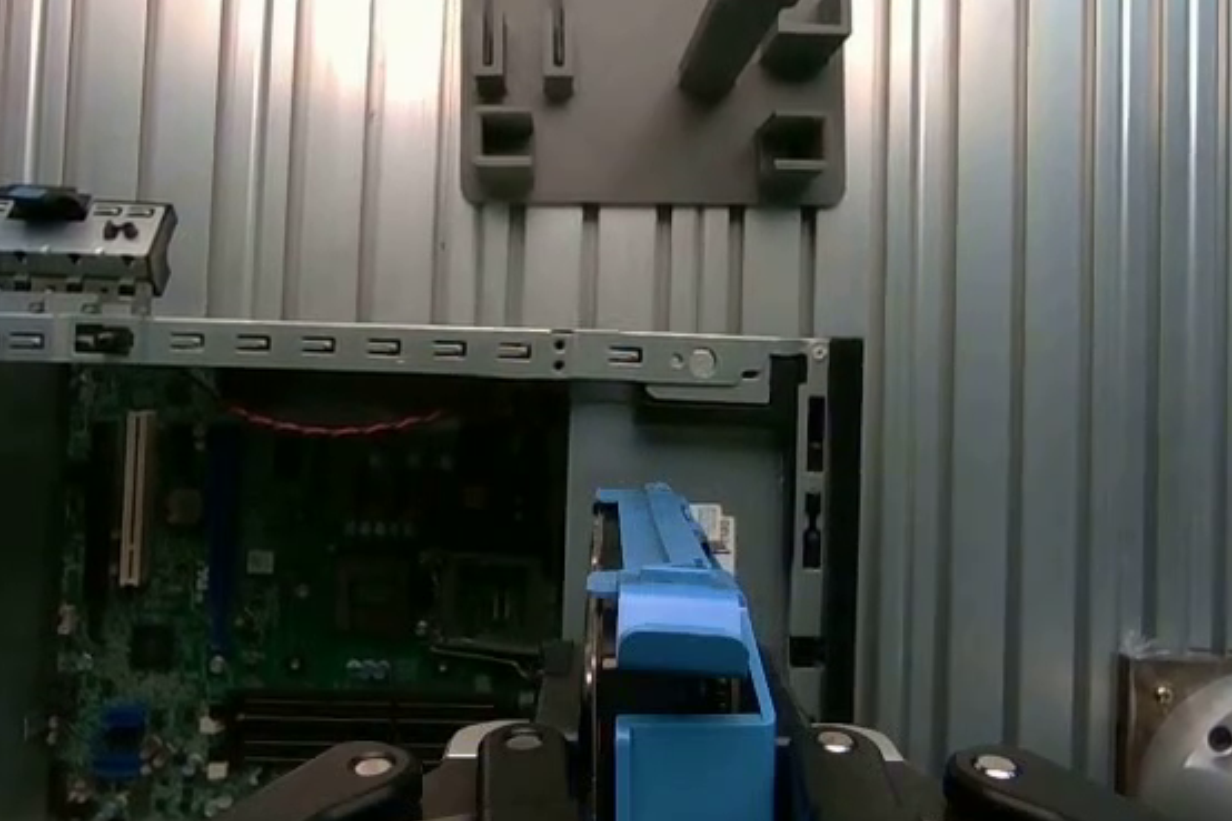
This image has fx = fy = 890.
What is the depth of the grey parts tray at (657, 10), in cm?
46.1
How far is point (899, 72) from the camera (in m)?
0.485
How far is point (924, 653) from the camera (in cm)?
47.1
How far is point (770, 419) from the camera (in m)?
0.313
